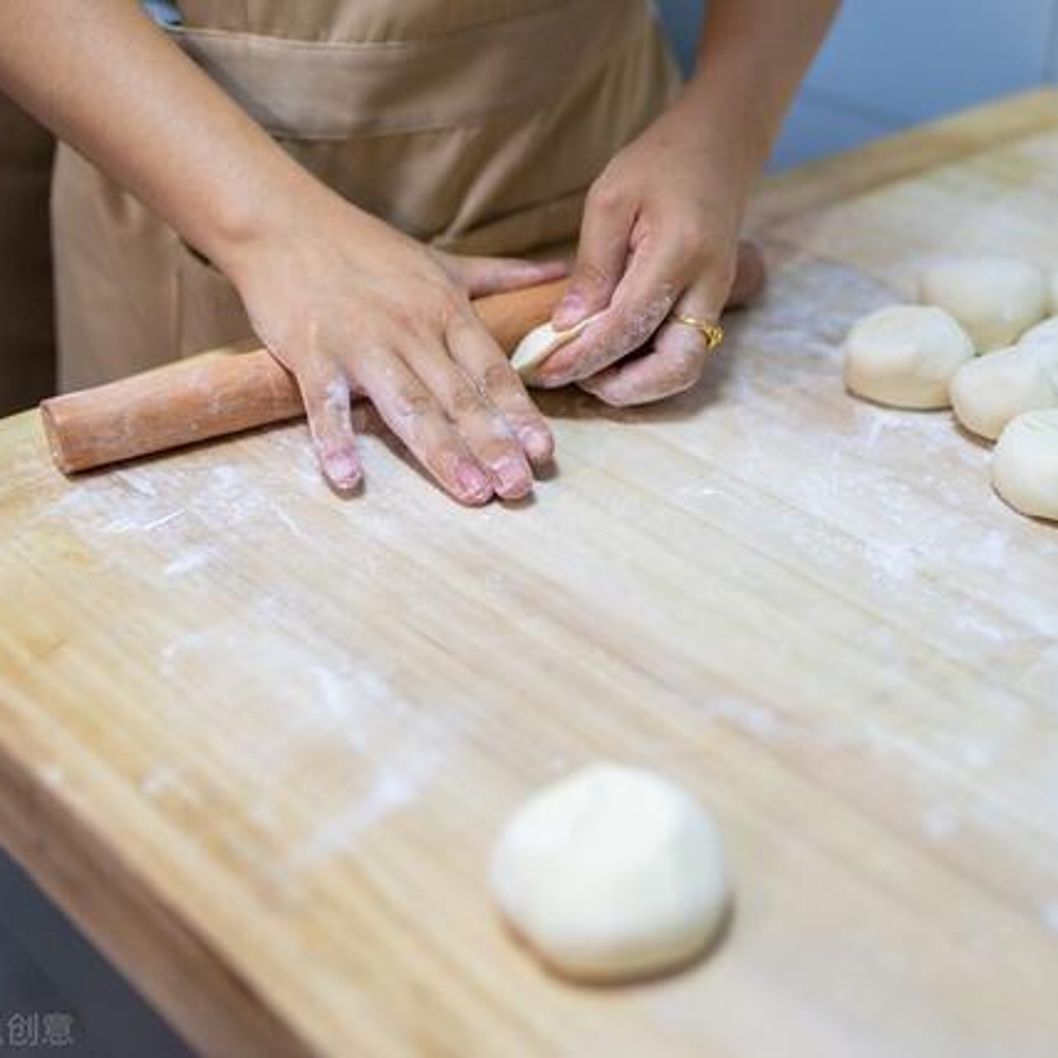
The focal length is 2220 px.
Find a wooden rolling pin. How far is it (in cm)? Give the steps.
Location: (253, 387)
Edges: (50, 437), (759, 258)
Size in the image = √((759 − 50)² + (437 − 258)²) = 731 px
True size ≈ 33.0 cm
Depth = focal length × true size / size in the image = 2220 × 33.0 / 731 = 100.2 cm
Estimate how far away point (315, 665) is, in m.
0.890
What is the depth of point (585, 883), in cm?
78.2
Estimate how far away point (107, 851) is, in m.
0.811
